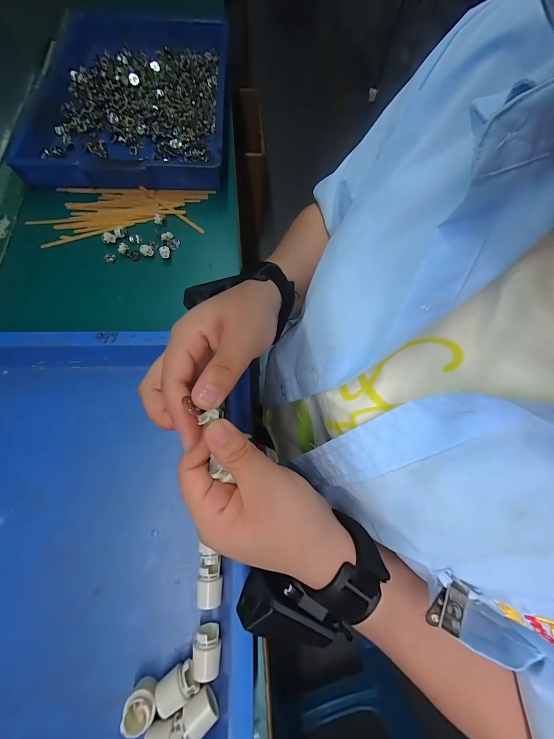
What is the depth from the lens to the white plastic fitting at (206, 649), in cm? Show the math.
Edge pixels: (208, 622), (205, 683)
True size across the view: about 4.7 cm
Size in pixels = sqrt((208 - 205)^2 + (683 - 622)^2) = 61 px
Focal length: about 290 px
Depth = focal length * true size / size in pixels = 290 * 4.7 / 61 = 22.3 cm
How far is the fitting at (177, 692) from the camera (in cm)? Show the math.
Edge pixels: (190, 659), (162, 719)
True size across the view: about 5.0 cm
Size in pixels = sqrt((190 - 162)^2 + (719 - 659)^2) = 66 px
Depth = focal length * true size / size in pixels = 290 * 5.0 / 66 = 22.0 cm
